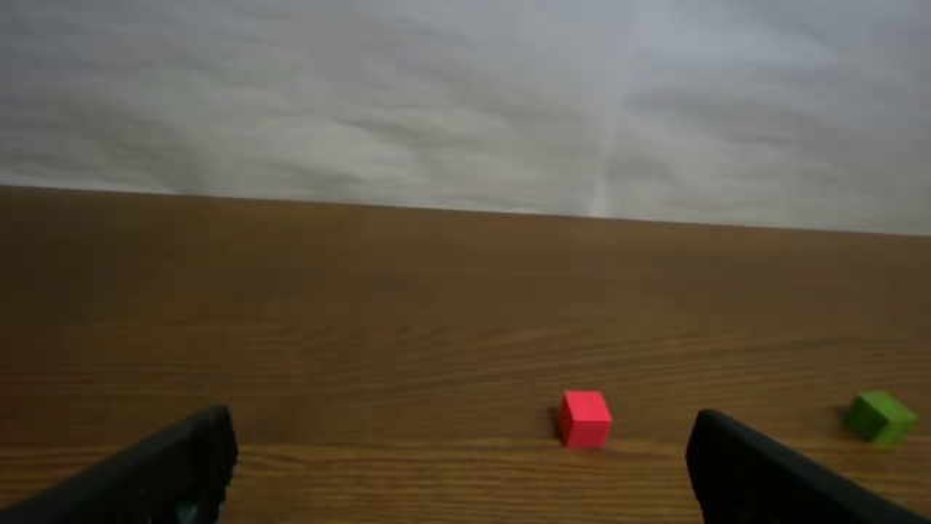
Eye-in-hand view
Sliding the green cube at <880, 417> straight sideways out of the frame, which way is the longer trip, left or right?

Left.

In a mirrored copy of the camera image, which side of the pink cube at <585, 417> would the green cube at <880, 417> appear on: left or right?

Left.

